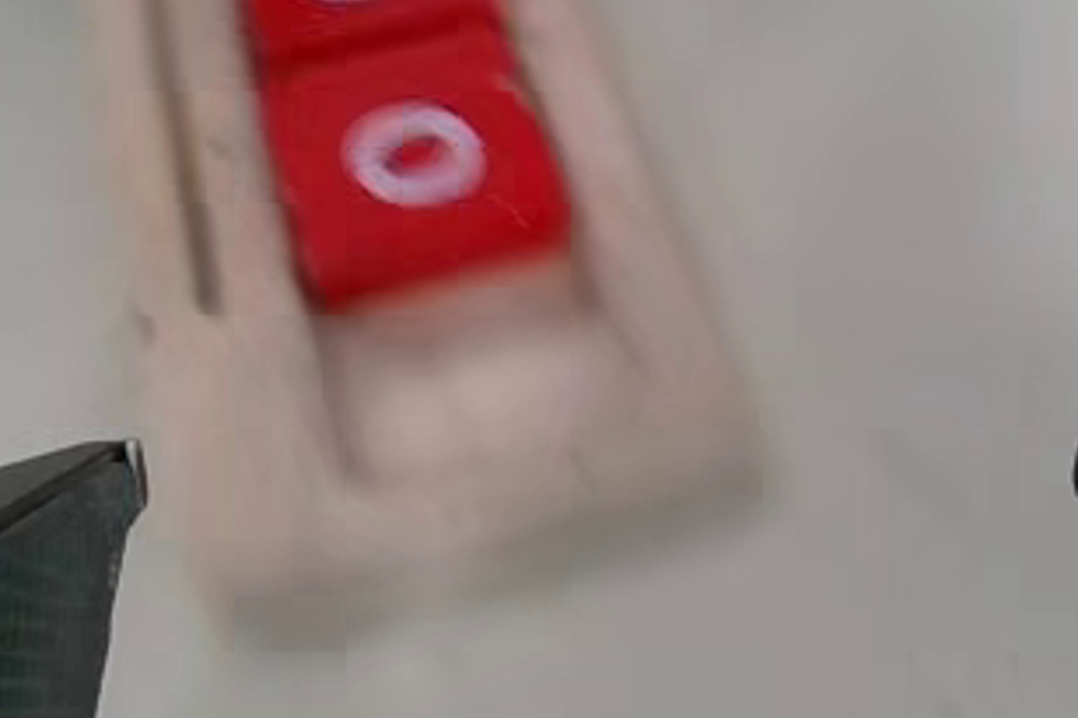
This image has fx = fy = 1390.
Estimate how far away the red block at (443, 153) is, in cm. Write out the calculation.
Real span: about 3.1 cm
Edges: (280, 198), (540, 127)
Span in the image = sqrt((540 - 280)^2 + (198 - 127)^2) = 270 px
Distance = focal length * real span / span in the image = 1390 * 3.1 / 270 = 16.0 cm
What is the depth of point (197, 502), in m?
0.14
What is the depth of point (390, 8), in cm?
16.9
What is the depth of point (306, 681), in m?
0.14
